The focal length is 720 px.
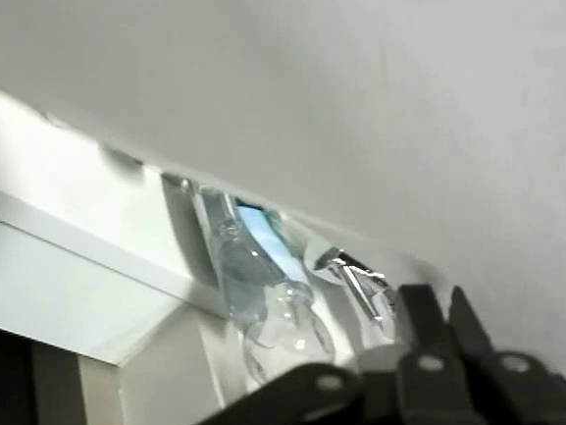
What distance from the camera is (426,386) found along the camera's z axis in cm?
12.0

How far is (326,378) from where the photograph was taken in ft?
0.385

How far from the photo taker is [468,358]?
134 mm

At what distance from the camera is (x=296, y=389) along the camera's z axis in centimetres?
11.6

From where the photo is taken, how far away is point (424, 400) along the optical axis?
114 mm

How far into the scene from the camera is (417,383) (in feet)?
0.395

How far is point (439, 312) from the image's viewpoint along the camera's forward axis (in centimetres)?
15.1

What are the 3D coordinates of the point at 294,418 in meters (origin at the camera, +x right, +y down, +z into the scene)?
(0.002, 0.032, 0.108)

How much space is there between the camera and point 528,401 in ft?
0.374

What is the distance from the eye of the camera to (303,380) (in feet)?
0.388
